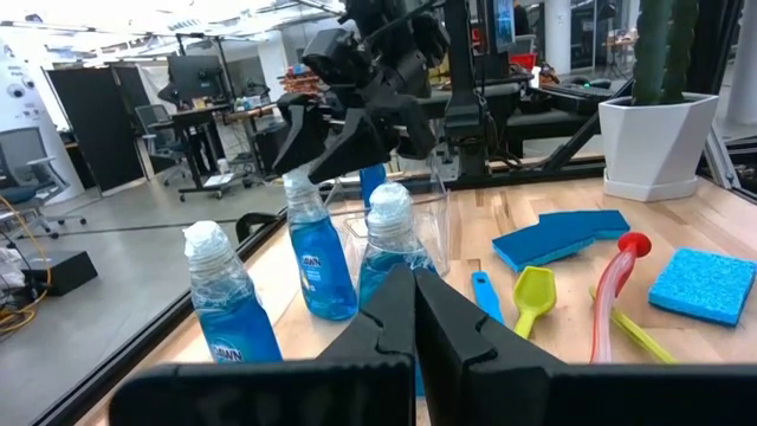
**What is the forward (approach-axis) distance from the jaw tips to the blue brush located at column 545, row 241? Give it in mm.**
319 millimetres

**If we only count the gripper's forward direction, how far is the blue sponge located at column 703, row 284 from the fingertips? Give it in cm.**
20.2 centimetres

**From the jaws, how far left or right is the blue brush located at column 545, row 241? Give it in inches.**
Right 7.2 inches

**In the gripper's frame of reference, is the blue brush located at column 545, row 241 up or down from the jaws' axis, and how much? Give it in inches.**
Down 5.0 inches

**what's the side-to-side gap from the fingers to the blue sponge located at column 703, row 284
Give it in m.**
Right 0.276 metres

